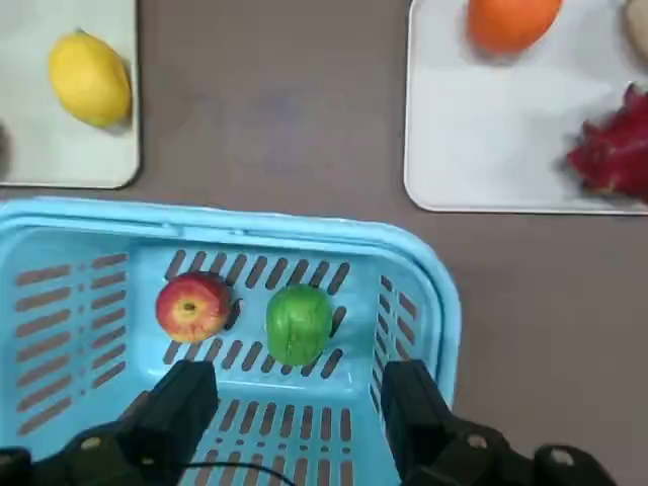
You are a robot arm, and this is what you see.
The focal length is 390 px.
The direct distance between the red apple near (192, 305) and the cream-beige tray near (42, 142) works out to 241 millimeters.
The green apple near (298, 323) is roughly 60 millimeters across.
From where the picture was taken, the lemon is about 343 millimeters away.
The camera sees the orange at a depth of 320 millimeters.
The depth at the green apple near (298, 323) is 346 millimeters.
